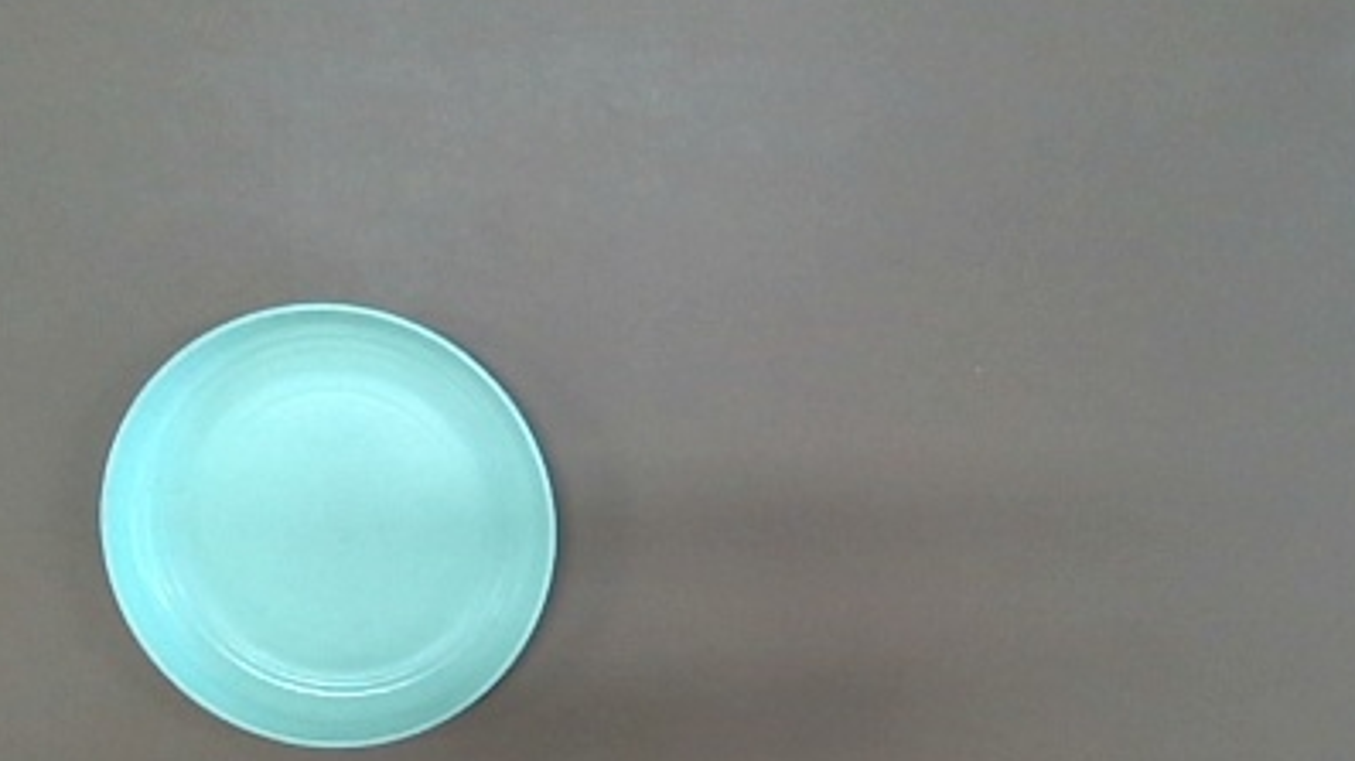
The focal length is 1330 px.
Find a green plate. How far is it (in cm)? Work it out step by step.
Position in the image: (332, 527)
Endpoints: (100, 527), (558, 527)
Span in pixels = 558 - 100 = 458 px
Real span ≈ 20.0 cm
Depth = focal length · real span / span in pixels = 1330 · 20.0 / 458 = 58.1 cm
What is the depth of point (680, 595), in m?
0.61
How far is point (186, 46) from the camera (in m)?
0.56
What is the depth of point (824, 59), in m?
0.56
